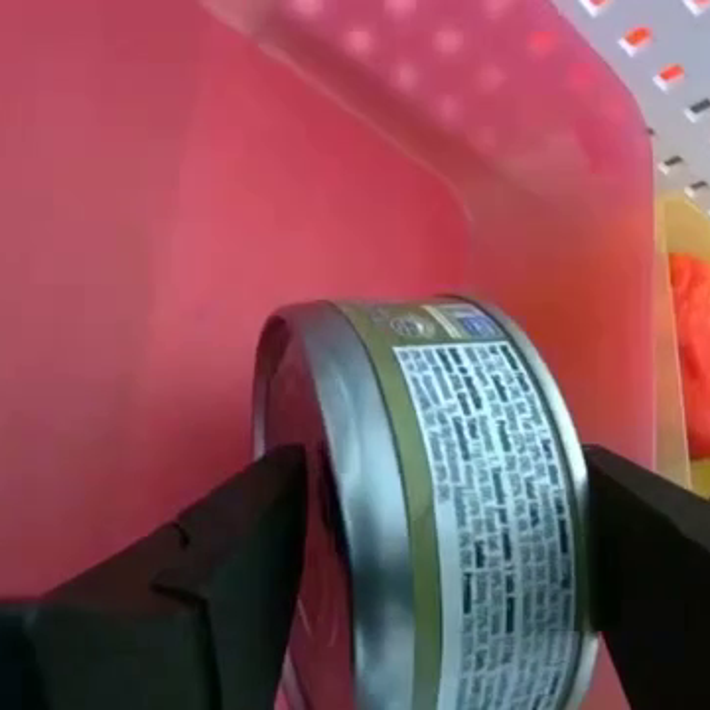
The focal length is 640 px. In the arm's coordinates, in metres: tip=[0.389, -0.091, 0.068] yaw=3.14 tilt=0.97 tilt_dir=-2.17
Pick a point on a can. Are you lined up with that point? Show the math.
Can: at (405, 385)
Going straight down, the gripper lands at: (433, 466)
Error right in the picture ≈ -0.019 m
Error up in the picture ≈ 0.006 m
Picture right, in the arm's axes = (cos(yaw), sin(yaw)) = (cos(3.14), sin(3.14)) = (-1.000, 0.002)
Picture up, in the arm's axes = (-sin(yaw), cos(yaw)) = (-0.002, -1.000)
Move = error right · picture right + error up · picture up = -0.019 · (-1.000, 0.002) + 0.006 · (-0.002, -1.000) = (0.019, -0.006) m
New position = tip + move = (0.389, -0.091) + (0.019, -0.006) = (0.408, -0.097) m
Length of the move = √(0.019² + (-0.006)²) = 0.01992 m
Lined up (within 0.02 m)? 0.01992 < 0.02, so yes
